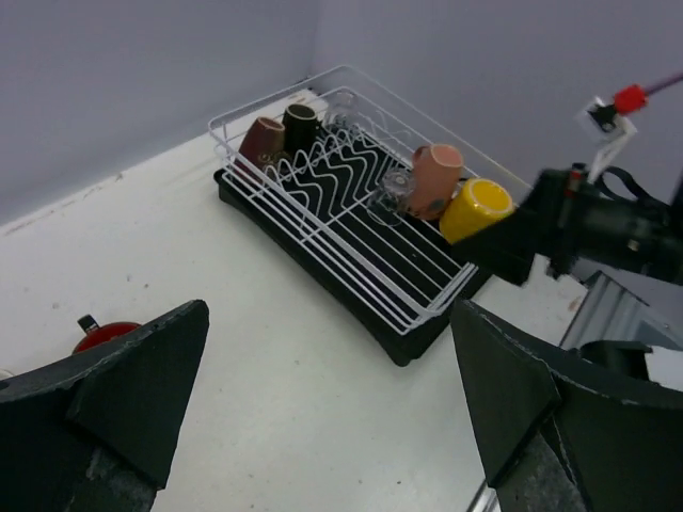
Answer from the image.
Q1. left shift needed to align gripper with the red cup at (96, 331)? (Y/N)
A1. Y.

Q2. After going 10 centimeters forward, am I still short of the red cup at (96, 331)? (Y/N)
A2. Y.

